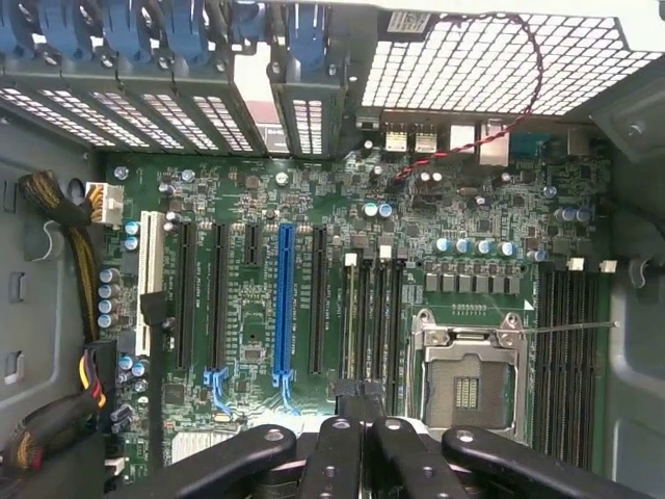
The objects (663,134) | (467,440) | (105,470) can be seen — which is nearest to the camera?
(467,440)

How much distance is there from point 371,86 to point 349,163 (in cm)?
6.6

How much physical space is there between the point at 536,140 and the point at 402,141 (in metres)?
0.08

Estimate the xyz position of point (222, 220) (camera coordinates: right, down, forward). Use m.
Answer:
(-0.068, -0.021, 0.256)

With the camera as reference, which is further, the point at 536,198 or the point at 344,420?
the point at 536,198

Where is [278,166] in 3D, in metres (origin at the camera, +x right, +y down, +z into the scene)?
(-0.033, -0.055, 0.257)

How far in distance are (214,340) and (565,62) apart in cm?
22.8

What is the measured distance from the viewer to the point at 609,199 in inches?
10.18

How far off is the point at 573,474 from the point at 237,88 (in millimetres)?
156

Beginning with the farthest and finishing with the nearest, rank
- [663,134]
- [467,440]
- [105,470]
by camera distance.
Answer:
[105,470] → [663,134] → [467,440]

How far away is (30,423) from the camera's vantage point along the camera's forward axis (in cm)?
18.6

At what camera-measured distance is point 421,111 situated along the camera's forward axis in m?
0.22

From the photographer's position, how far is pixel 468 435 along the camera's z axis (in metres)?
0.10

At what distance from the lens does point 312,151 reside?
0.24 metres

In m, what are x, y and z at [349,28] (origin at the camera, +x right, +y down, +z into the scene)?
(0.006, -0.080, 0.145)

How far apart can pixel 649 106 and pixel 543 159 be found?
0.08 m

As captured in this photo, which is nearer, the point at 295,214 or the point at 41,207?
the point at 41,207

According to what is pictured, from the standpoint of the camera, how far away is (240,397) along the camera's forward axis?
0.26 m

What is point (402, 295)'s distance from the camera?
0.845ft

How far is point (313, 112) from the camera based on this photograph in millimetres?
177

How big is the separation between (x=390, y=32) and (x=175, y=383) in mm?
229

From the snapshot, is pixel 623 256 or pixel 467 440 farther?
pixel 623 256

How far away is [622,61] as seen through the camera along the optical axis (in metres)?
0.16
